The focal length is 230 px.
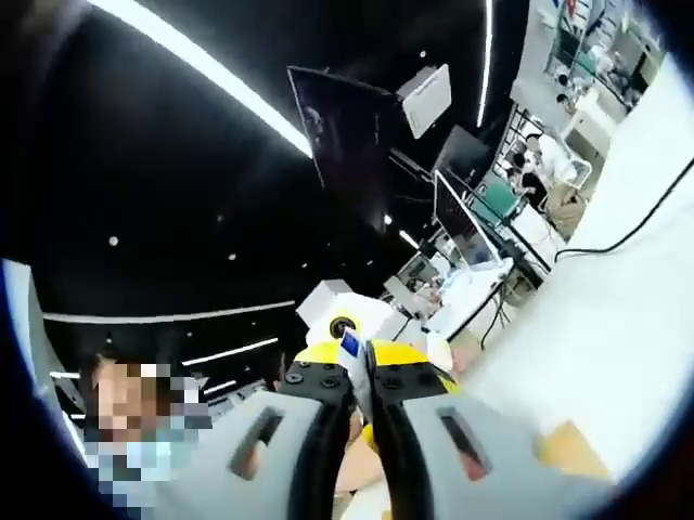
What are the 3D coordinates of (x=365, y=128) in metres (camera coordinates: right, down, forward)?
(0.023, -0.280, 0.515)

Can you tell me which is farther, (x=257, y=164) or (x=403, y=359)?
(x=257, y=164)

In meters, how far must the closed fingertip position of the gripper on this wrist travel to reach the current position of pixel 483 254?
0.44

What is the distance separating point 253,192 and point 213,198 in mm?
552

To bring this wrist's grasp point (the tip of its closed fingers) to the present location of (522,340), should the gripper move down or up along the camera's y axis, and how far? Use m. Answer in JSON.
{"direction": "down", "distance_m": 0.129}

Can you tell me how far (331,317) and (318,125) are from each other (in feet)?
2.10

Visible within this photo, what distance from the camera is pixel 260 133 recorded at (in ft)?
7.22

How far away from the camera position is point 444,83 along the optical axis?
2.79 m

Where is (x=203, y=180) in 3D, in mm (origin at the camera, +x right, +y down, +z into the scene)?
(-1730, -700, 2108)

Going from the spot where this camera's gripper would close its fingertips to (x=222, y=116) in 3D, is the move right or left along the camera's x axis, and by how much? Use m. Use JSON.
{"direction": "left", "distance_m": 1.344}

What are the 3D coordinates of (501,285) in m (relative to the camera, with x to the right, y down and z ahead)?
(0.282, 0.084, 0.379)

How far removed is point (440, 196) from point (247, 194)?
2729 millimetres

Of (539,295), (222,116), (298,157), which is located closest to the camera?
(539,295)

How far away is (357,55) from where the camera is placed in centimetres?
205.7

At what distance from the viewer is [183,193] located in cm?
201.7

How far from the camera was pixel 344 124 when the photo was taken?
1.841 ft

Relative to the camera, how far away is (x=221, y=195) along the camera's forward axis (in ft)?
7.98

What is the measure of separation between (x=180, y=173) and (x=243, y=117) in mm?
904

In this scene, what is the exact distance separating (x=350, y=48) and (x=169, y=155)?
2.27 metres

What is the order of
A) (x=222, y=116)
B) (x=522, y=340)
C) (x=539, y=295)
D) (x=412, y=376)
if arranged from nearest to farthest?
(x=412, y=376) → (x=522, y=340) → (x=539, y=295) → (x=222, y=116)

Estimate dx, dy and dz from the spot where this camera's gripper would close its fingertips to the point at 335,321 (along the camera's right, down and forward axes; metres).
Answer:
(-0.029, 0.011, 0.058)

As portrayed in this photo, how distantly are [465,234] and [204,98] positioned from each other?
7.675ft

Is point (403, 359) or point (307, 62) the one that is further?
point (307, 62)

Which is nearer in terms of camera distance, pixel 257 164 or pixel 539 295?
pixel 539 295

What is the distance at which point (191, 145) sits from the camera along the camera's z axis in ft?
5.65

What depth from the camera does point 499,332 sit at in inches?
17.75

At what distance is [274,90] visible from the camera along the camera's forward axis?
1908mm
